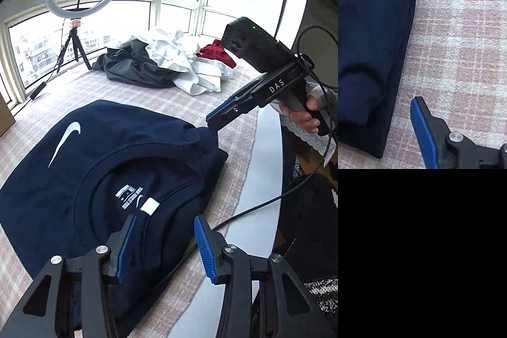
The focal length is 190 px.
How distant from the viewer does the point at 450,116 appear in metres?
0.167

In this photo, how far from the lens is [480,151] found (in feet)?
0.273

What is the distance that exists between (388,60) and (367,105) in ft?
0.142

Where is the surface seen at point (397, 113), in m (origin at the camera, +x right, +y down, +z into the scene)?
(-0.022, 0.027, 0.179)

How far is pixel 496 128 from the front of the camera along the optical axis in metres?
0.156

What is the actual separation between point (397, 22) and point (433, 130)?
11.7 cm

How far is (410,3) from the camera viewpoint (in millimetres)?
177

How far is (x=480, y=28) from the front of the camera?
0.173 metres

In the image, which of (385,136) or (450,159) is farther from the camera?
(385,136)

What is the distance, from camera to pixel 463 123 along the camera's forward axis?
163 millimetres

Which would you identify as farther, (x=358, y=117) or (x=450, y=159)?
(x=358, y=117)

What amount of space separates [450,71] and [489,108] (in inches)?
1.94

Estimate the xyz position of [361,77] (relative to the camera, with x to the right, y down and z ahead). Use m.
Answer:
(-0.051, -0.005, 0.157)

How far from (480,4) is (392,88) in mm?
120

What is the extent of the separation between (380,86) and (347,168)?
9.8cm

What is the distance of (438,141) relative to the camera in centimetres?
8.4

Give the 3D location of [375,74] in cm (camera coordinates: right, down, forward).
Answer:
(-4.0, -0.8, 15.9)

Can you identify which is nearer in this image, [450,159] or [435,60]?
[450,159]

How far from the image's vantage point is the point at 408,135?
17.2cm

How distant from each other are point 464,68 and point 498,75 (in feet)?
0.108

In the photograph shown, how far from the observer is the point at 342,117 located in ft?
0.480
